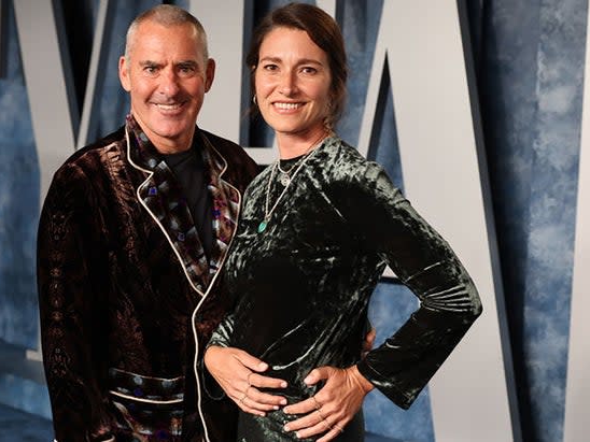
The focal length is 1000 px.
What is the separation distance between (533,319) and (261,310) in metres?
2.39

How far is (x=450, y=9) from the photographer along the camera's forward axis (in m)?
3.71

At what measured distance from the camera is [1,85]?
18.5ft

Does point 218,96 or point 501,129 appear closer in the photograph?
point 501,129

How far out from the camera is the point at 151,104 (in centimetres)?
190

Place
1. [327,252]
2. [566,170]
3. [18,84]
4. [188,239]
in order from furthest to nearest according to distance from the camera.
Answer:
1. [18,84]
2. [566,170]
3. [188,239]
4. [327,252]

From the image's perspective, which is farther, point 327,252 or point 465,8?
point 465,8

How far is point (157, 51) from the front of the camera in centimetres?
186

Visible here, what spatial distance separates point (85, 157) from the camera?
1867 mm

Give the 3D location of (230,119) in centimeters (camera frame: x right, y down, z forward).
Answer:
(-29, -45, 443)

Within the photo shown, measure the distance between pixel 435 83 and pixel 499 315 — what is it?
89cm

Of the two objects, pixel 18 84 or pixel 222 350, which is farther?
pixel 18 84

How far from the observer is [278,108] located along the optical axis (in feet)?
4.98

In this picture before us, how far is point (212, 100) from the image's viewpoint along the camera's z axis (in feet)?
14.7

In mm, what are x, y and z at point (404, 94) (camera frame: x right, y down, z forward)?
(418, -486, 3830)

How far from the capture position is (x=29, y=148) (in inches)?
218

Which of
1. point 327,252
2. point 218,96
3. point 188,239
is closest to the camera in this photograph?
point 327,252

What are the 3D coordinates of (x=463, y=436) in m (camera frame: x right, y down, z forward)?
(0.64, 0.82, 3.81)

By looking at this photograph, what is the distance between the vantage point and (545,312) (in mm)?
3689

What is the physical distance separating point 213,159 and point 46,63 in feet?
11.2

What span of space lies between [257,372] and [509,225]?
7.90 ft

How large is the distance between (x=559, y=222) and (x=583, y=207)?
6.2 inches

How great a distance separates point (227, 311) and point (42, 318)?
0.36 meters
